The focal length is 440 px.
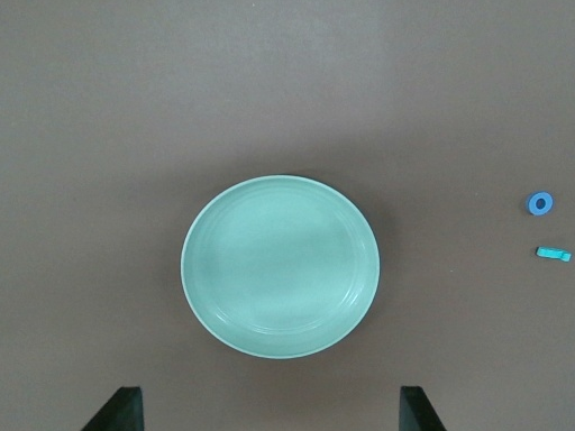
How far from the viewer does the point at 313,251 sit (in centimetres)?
45.0

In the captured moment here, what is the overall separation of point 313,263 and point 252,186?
104 millimetres

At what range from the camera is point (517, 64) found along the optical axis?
1.345ft

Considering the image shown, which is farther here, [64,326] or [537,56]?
[64,326]

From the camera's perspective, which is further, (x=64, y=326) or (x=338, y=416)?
(x=338, y=416)

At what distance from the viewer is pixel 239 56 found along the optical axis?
15.93 inches

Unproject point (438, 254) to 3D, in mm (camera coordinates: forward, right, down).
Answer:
(458, 161, 42)

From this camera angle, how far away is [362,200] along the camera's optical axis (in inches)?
17.40

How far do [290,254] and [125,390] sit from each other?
30.8cm

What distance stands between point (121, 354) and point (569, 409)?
1.773 feet

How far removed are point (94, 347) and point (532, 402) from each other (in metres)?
0.519

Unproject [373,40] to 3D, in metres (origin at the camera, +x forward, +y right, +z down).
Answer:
(0.403, 0.079, -0.160)

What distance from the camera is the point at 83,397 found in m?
0.494

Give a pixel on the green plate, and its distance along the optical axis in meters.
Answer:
(280,266), 0.453 meters

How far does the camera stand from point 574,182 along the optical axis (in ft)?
1.445

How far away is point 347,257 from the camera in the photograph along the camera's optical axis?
0.449 meters

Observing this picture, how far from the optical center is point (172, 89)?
0.411 meters

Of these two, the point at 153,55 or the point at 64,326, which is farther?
the point at 64,326
